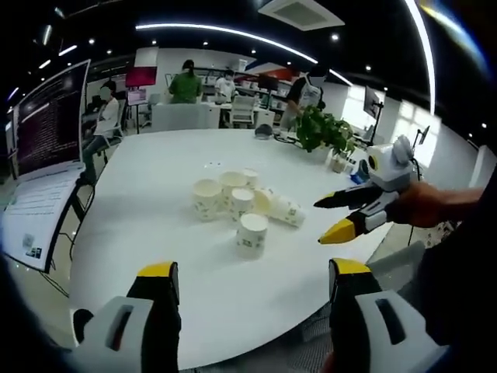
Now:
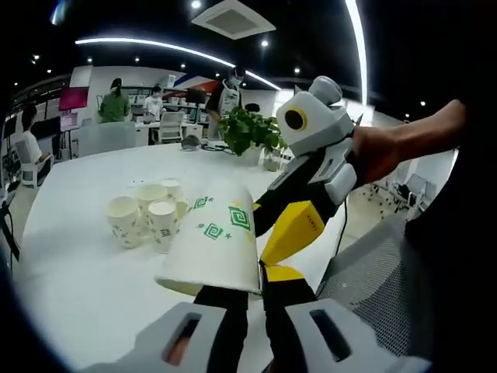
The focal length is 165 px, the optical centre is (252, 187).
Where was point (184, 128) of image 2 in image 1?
[256, 113]
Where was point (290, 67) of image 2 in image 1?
[361, 65]
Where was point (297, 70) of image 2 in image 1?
[368, 67]
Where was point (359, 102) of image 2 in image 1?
[428, 110]
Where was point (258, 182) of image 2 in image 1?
[323, 182]
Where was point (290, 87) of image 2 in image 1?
[361, 84]
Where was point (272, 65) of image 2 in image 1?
[343, 60]
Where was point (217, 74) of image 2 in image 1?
[289, 63]
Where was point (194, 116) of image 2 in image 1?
[266, 101]
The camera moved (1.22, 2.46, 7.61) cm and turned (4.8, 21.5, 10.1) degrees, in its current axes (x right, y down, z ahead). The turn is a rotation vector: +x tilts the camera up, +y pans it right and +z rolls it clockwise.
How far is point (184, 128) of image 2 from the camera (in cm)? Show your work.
Same point in image 1: (256, 113)
Lens distortion: too large to triangulate
Depth by eye ≈ 294.8 cm
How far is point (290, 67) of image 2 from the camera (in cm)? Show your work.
Same point in image 1: (361, 65)
Lens distortion: too large to triangulate
Depth by eye ≈ 384.7 cm
